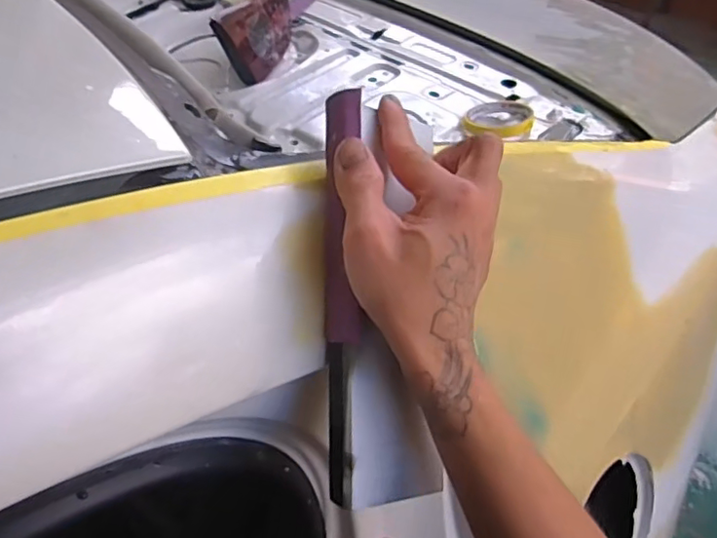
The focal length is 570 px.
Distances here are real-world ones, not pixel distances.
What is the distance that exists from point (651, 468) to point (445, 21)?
0.75 meters

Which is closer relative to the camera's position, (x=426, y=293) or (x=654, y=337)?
(x=426, y=293)

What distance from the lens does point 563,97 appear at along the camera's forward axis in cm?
81.0

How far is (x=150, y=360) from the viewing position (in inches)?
15.45

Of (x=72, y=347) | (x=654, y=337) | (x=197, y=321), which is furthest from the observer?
(x=654, y=337)

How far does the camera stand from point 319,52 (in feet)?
3.01

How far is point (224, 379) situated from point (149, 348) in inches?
2.45

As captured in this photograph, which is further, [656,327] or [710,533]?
[710,533]

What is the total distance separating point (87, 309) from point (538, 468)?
0.28 meters

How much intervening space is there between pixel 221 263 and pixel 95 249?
0.273ft

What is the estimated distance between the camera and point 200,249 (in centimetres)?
38.3

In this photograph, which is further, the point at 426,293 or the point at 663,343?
the point at 663,343

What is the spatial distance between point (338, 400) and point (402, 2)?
2.998 ft

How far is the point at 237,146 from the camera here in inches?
14.51

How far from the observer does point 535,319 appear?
0.49m

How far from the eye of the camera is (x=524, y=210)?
507 mm

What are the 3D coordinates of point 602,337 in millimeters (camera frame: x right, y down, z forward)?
(226, 64, 537)

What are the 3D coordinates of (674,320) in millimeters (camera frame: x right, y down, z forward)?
(334, 55, 615)

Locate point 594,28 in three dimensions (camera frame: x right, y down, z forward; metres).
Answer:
(0.406, -0.413, 1.011)

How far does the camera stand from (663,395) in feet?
2.01

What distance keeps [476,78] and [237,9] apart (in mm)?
371

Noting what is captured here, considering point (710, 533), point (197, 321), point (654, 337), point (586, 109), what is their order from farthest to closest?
point (710, 533) > point (586, 109) > point (654, 337) > point (197, 321)

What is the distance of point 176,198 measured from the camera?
0.958ft
